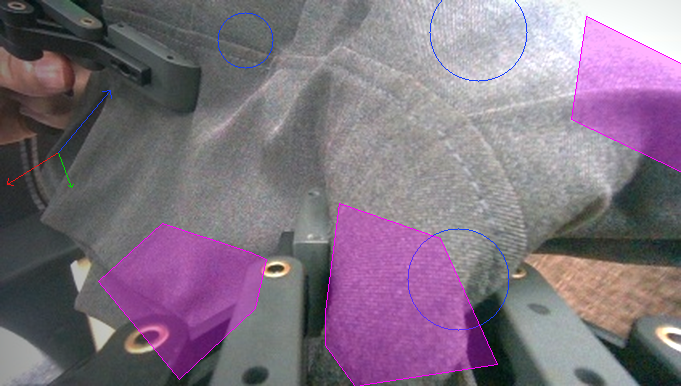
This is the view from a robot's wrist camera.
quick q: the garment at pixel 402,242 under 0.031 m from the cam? No.
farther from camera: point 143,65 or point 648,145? Point 143,65.
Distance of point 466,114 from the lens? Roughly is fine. 0.07 m.
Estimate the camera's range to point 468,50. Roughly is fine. 0.08 m.
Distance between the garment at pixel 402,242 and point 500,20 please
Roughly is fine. 0.06 m.
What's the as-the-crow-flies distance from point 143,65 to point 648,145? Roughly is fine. 0.17 m.
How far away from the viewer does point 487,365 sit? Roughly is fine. 0.07 m.
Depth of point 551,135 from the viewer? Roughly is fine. 0.07 m.
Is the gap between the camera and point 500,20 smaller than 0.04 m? No.
